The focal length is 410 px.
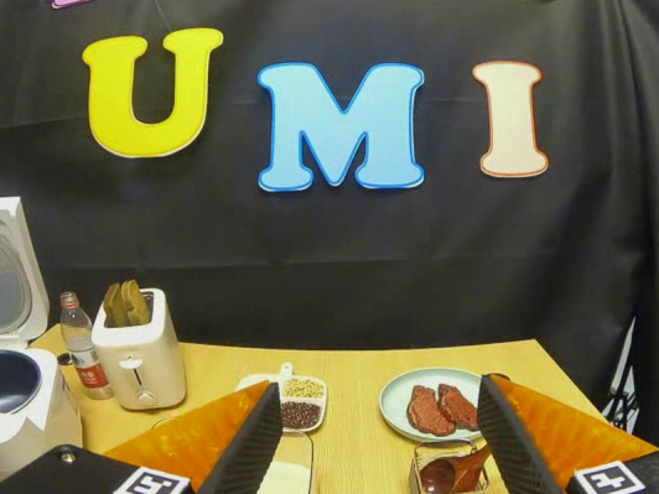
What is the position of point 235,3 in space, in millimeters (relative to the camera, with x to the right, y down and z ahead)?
(-230, -607, 724)

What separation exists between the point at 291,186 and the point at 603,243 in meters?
0.74

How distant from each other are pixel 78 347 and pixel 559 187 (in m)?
1.05

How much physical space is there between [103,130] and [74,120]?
0.10m

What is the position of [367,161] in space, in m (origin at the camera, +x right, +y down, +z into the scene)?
(0.077, -0.202, 0.819)

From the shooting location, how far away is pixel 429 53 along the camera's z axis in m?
0.77

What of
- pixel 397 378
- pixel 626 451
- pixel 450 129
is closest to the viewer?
pixel 626 451

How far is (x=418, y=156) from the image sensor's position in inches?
32.22

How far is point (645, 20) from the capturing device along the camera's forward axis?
665 mm

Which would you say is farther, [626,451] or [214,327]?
[214,327]

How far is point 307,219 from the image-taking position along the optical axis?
0.84 m

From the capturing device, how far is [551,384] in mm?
609

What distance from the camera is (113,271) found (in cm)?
84.1

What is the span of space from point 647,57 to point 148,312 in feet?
4.29

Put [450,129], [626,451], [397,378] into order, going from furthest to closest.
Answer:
1. [450,129]
2. [397,378]
3. [626,451]

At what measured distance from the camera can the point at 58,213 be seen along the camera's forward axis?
0.80 meters

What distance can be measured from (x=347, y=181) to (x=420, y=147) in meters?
0.18

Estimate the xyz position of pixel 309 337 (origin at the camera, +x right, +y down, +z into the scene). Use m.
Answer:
(-0.049, 0.233, 0.894)

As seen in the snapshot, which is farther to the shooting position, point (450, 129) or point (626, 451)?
point (450, 129)

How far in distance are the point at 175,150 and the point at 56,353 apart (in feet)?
1.89

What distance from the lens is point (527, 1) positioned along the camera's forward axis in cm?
74.8

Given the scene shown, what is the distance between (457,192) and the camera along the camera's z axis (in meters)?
0.83

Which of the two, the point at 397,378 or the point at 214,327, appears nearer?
the point at 397,378
